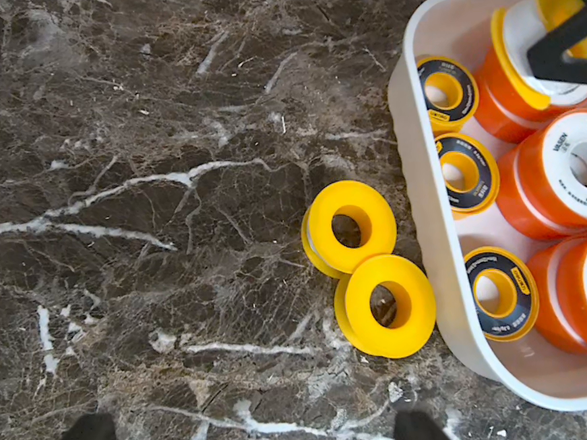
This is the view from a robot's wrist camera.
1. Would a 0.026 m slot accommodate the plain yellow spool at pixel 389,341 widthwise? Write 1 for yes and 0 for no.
0
